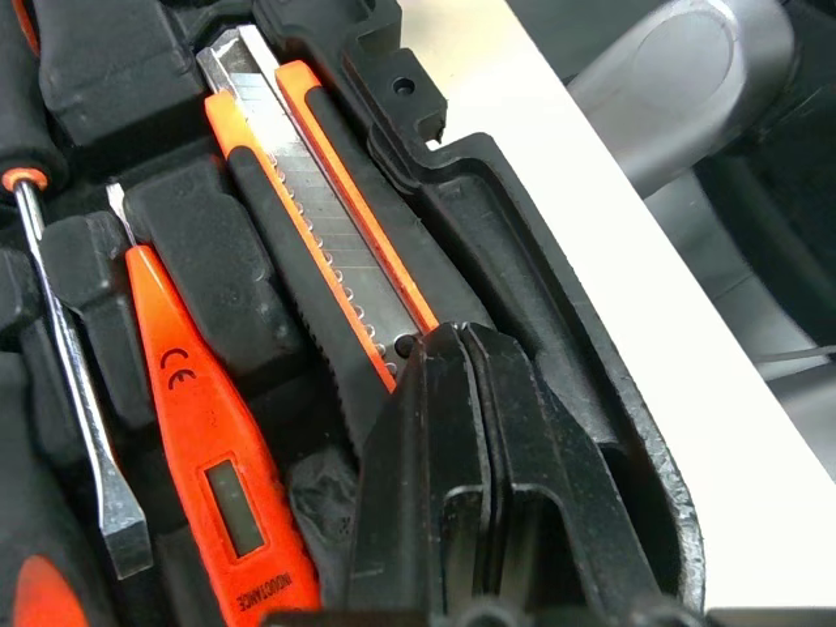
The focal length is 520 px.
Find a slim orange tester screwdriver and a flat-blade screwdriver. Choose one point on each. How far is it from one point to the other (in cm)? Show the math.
Slim orange tester screwdriver: pixel (259, 567), depth ≈ 8.6 cm
Flat-blade screwdriver: pixel (30, 157), depth ≈ 11.4 cm
Difference in the image plane ≈ 9.8 cm
Depth difference = 11.4 − 8.6 = 2.8 cm
Straight-line distance = √(difference in the image plane² + depth difference²) = √(9.8² + 2.8²) = 10.2 cm
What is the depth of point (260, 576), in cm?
8.5
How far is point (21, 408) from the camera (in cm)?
9.8
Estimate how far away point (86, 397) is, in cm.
9.9
